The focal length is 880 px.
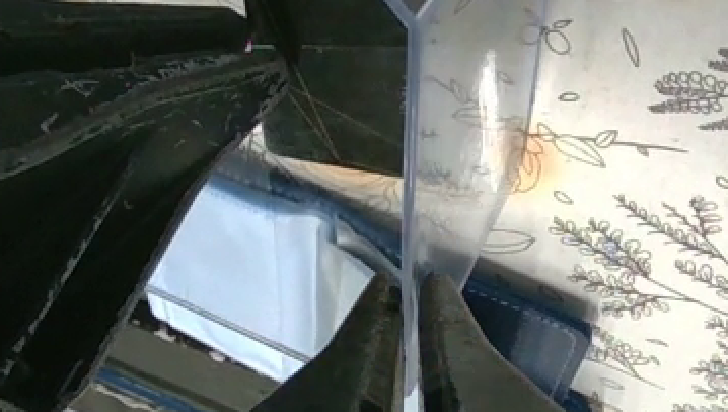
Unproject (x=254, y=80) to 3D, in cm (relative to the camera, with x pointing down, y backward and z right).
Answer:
(-2.3, -16.3, -2.0)

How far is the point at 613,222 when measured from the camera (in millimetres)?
198

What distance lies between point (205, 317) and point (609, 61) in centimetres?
19.2

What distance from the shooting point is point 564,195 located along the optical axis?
199 mm

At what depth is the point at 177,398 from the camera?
41.3 centimetres

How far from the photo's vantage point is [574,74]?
0.570 feet

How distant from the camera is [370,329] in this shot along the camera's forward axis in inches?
4.55

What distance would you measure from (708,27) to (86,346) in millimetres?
124

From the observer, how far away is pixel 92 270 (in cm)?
15.9

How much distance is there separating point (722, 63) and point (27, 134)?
117 mm

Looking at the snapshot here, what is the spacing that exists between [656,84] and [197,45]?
0.088 meters

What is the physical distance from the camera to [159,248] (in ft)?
0.548

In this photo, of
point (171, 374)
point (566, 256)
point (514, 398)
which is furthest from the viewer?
point (171, 374)

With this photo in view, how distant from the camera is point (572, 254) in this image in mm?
212

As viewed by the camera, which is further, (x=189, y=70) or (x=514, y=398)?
(x=189, y=70)

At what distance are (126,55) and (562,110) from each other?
0.087 m

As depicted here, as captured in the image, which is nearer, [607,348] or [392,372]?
[392,372]

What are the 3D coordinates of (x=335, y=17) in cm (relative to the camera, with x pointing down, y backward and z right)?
(-3.6, -16.6, -0.5)

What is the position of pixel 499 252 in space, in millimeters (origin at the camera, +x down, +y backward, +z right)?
(12, -224, 35)

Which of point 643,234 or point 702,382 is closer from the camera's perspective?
point 643,234

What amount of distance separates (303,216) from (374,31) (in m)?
0.089

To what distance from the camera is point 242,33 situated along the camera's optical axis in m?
0.176

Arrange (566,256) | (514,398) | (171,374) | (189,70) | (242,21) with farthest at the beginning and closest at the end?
(171,374)
(566,256)
(242,21)
(189,70)
(514,398)
